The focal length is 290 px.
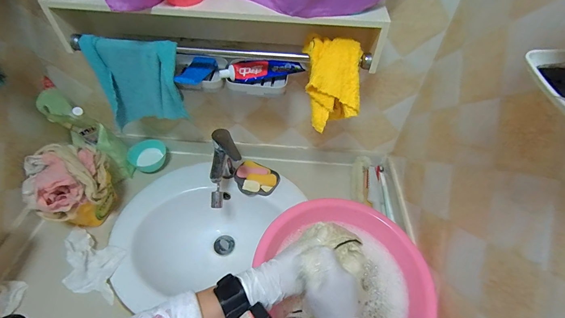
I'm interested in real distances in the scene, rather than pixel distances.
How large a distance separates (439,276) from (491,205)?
202 millimetres

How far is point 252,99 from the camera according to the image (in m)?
0.754

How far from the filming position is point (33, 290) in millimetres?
630

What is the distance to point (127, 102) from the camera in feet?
2.115

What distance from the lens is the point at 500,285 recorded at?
0.404 metres

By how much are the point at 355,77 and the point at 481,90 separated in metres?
0.197

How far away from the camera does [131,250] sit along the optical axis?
73.8cm

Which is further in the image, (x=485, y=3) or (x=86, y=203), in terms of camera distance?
(x=86, y=203)

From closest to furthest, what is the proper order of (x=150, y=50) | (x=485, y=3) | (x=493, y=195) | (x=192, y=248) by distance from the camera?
(x=493, y=195), (x=485, y=3), (x=150, y=50), (x=192, y=248)

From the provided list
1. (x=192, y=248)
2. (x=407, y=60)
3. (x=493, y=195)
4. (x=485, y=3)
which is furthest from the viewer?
(x=192, y=248)

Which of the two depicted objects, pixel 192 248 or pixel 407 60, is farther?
pixel 192 248

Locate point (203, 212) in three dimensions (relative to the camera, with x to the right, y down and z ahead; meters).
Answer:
(-0.222, 0.150, 0.825)

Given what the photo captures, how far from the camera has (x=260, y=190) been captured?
31.17 inches

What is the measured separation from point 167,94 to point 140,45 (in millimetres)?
97

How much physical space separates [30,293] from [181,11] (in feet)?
2.174

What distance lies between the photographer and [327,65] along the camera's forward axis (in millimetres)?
520

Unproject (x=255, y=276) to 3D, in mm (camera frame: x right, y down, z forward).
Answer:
(-38, 165, 412)

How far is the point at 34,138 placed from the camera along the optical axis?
692 millimetres

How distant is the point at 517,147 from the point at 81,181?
2.498 ft

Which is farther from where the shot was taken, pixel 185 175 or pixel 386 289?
pixel 185 175

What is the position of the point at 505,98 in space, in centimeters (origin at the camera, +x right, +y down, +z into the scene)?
(31.5, -8.5, 41.5)

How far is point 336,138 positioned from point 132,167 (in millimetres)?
597

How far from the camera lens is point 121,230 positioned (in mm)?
736
